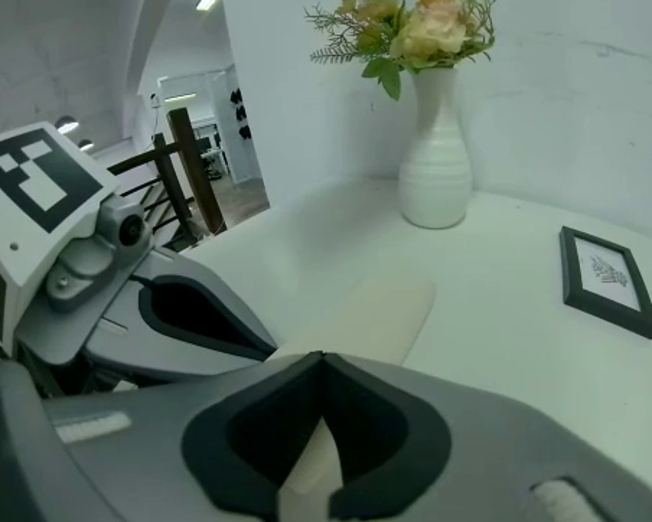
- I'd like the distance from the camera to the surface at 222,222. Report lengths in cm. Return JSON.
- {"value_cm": 195.5}
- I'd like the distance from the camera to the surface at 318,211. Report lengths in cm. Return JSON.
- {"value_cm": 39.6}
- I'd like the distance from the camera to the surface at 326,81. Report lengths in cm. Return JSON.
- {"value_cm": 44.0}
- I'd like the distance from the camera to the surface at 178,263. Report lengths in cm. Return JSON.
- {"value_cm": 13.0}
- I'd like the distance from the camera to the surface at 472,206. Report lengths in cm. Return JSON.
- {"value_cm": 31.6}
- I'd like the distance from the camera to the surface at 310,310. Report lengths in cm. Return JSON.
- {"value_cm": 20.7}
